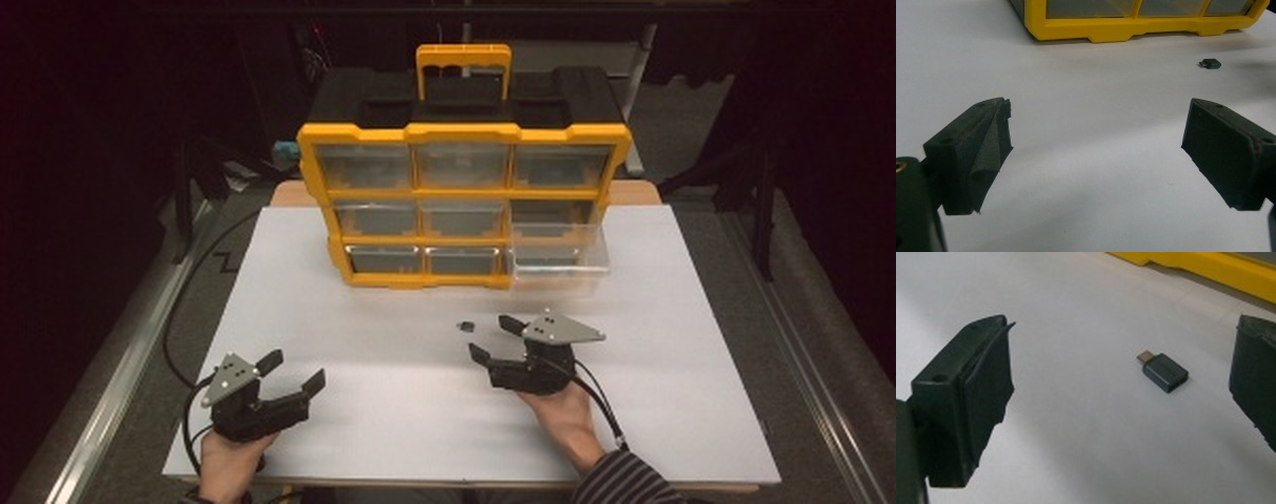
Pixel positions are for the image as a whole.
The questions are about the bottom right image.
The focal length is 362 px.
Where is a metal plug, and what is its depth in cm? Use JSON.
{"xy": [1164, 371], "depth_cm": 17.7}
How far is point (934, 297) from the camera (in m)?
0.262
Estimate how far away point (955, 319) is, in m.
0.239
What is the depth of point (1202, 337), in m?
0.202
